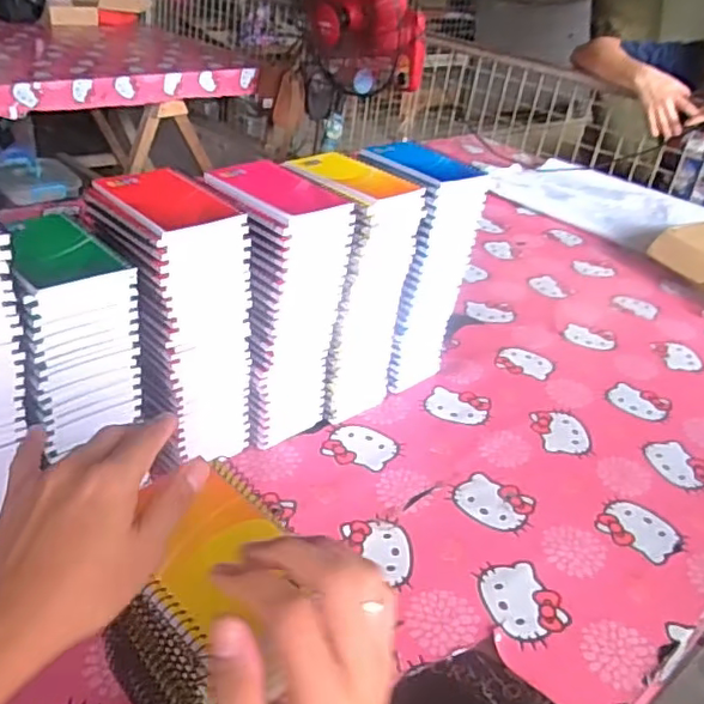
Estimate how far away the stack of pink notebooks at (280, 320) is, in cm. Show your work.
Edges: (263, 159), (310, 429)
Actual span ≈ 29.0 cm
Apparent span = √((310 - 263)² + (429 - 159)²) = 274 px
Focal length ≈ 690 px
Depth = focal length × actual span / apparent span = 690 × 29.0 / 274 = 73.0 cm
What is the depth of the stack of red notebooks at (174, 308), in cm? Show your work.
Edges: (149, 170), (235, 455)
Actual span ≈ 29.5 cm
Apparent span = √((235 - 149)² + (455 - 170)²) = 298 px
Depth = focal length × actual span / apparent span = 690 × 29.5 / 298 = 68.3 cm
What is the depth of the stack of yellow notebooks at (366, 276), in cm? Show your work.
Edges: (333, 152), (374, 408)
Actual span ≈ 29.6 cm
Apparent span = √((374 - 333)² + (408 - 152)²) = 259 px
Depth = focal length × actual span / apparent span = 690 × 29.6 / 259 = 78.9 cm
